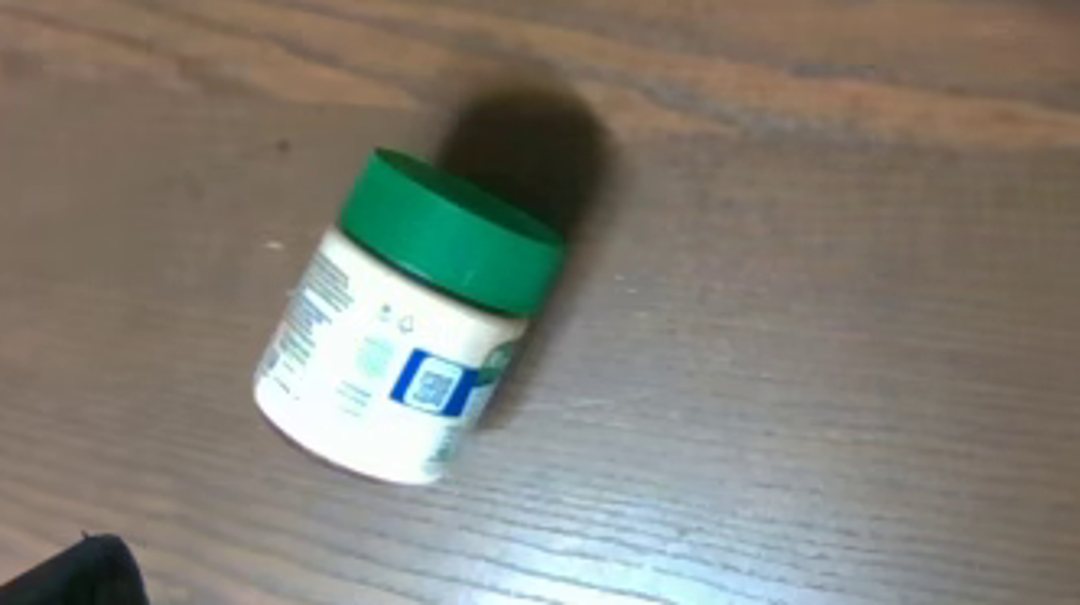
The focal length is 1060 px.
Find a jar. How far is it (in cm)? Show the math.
Position in the image: (431, 271)
Opposite edges: (307, 272), (498, 376)
Size in pixels = sqrt((498 - 307)**2 + (376 - 272)**2) = 217 px
Actual size ~ 6.2 cm
Depth = focal length * actual size / size in pixels = 1060 * 6.2 / 217 = 30.3 cm
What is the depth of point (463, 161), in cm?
36.0
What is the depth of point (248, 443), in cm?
37.2
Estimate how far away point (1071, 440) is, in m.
0.31
